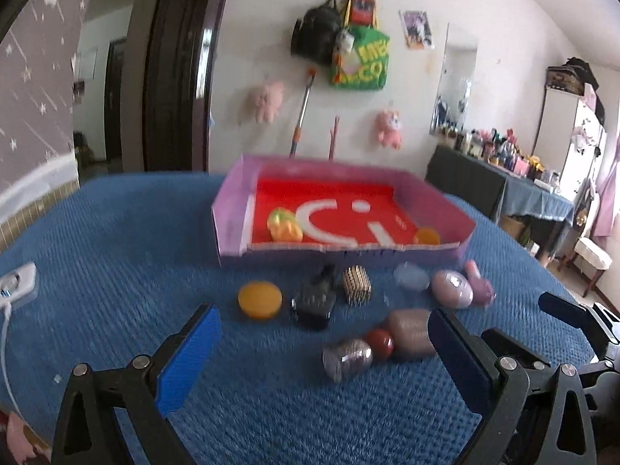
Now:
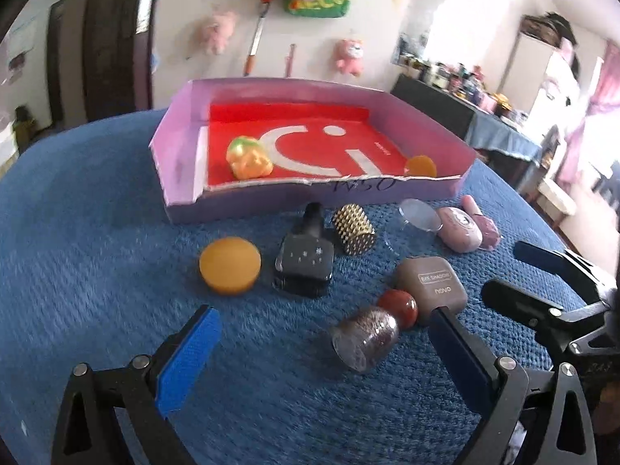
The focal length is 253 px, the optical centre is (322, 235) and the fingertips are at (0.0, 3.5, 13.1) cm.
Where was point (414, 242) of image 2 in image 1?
[410, 299]
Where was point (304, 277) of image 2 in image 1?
[312, 315]
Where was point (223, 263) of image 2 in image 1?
[255, 298]
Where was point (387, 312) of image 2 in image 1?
[365, 344]
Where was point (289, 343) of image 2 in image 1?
[292, 358]
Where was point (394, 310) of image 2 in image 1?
[372, 343]
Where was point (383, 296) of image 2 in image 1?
[368, 334]
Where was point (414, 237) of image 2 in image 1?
[411, 295]
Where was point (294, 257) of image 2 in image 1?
[305, 299]
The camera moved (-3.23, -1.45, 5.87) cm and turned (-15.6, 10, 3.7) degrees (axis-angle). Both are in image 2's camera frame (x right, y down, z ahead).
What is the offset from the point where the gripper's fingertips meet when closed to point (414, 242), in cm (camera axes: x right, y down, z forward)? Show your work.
Match in image 1: (410, 299)
Lens distortion: small
Corrected for the turn = (410, 299) rotated by (15.6, -10, -3.7) degrees = (362, 223)
Parallax in x = 362 - 414 = -52 px
Pixels from centre = 362 - 322 = 40 px
Depth = (focal length * move right - pixels from centre * move ahead) / parallax = (253 * (-3.23) - 40 * 5.87) / (-52) = (-817.19 - 234.8) / (-52) = -1051.99 / (-52) = 20.2 cm
Right of the camera: about 7.7 cm
Down from the camera: about 0.6 cm
From the fingertips = (right, down, depth) - fingertips = (7.7, 0.6, 20.2) - (0.0, 3.5, 13.1) = (7.7, -2.9, 7.1) cm
Is that point where the fingertips would close? no
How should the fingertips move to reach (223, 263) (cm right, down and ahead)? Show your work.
Match in image 1: (255, 298)
Lens distortion: too large to triangulate
Depth: about 13.9 cm
Right of the camera: about -5.8 cm
Down from the camera: about 1.6 cm
From the fingertips = (right, down, depth) - fingertips = (-5.8, 1.6, 13.9) - (0.0, 3.5, 13.1) = (-5.8, -1.9, 0.8) cm
Is that point where the fingertips would close? no
